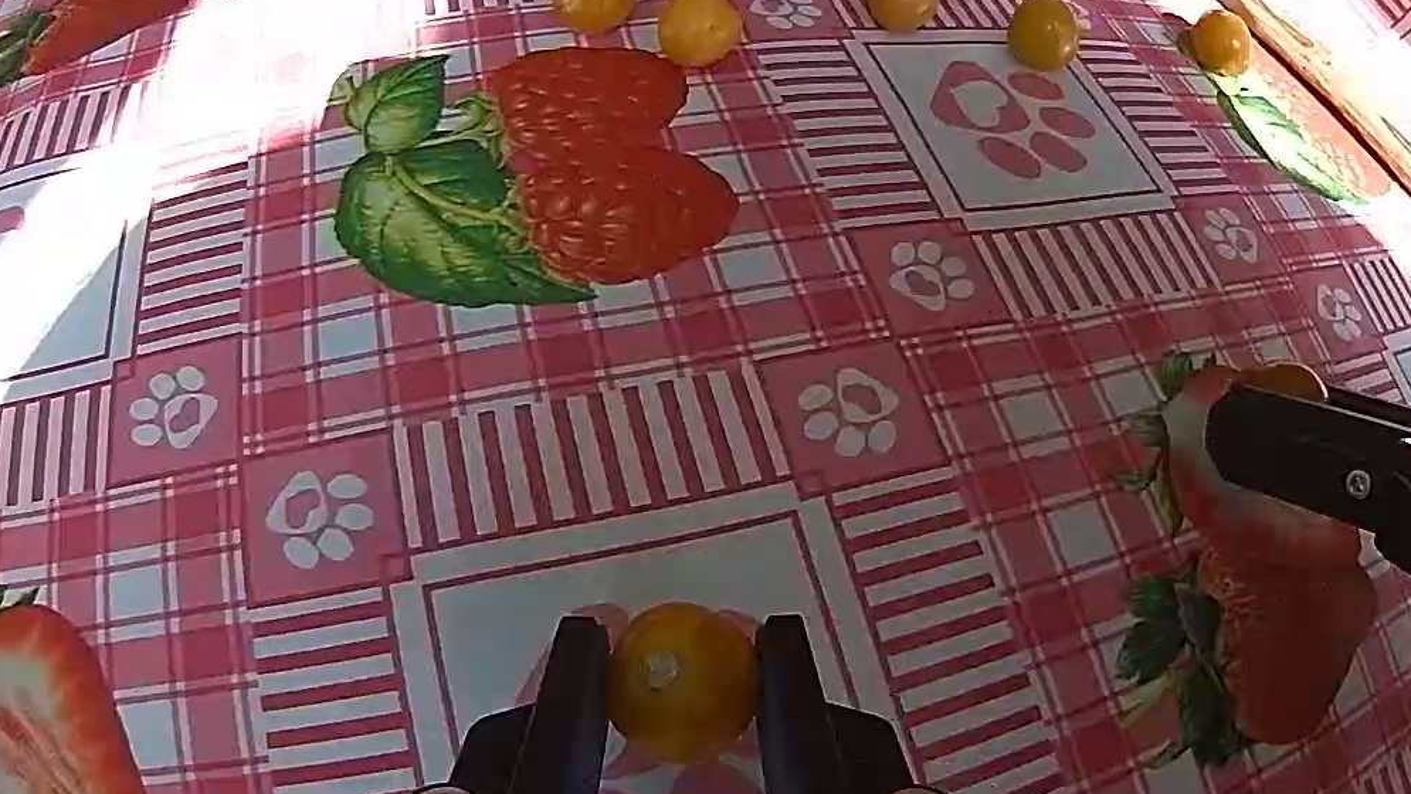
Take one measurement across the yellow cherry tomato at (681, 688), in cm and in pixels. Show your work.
Physical span: about 2.2 cm
Edge pixels: (673, 764), (691, 603)
Span in pixels = sqrt((691 - 673)^2 + (764 - 603)^2) = 162 px
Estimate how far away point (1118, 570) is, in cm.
15.1
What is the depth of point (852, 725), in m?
0.09
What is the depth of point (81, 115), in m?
0.18
